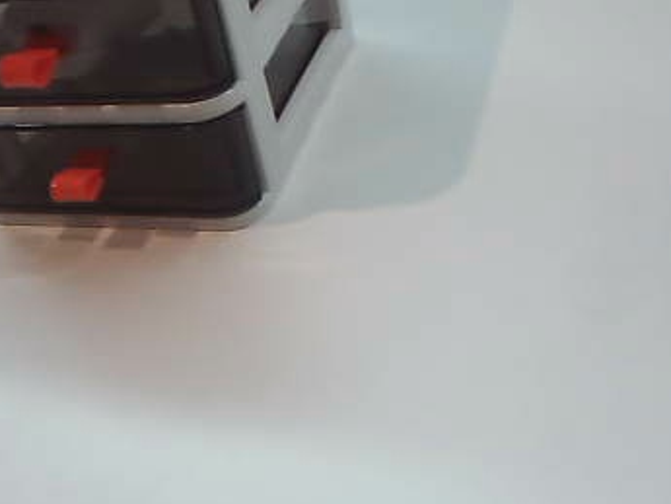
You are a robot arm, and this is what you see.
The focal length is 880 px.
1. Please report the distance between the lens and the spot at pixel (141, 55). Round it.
roughly 30cm
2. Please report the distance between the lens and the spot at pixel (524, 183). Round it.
roughly 33cm
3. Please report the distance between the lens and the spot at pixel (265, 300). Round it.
roughly 30cm
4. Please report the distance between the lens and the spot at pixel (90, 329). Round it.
roughly 31cm
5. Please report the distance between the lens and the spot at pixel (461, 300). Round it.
roughly 29cm
